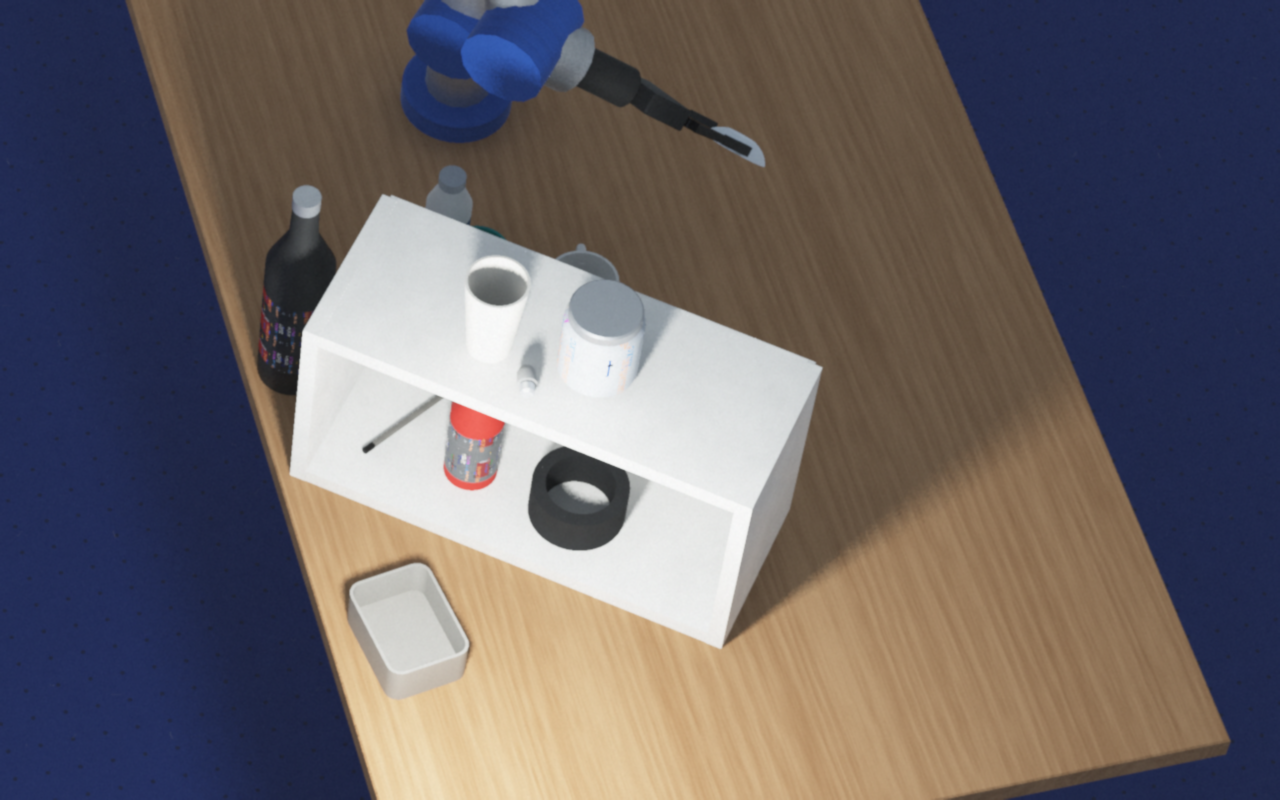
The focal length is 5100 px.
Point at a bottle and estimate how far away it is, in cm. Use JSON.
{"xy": [292, 292], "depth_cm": 539.9}
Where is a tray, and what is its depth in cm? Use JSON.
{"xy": [407, 631], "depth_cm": 537.8}
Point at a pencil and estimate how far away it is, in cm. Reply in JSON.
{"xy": [401, 424], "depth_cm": 550.9}
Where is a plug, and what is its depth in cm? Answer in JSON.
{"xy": [526, 380], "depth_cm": 524.9}
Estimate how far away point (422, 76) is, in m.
5.786
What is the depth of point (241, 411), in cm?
657.9
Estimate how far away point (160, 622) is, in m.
6.374
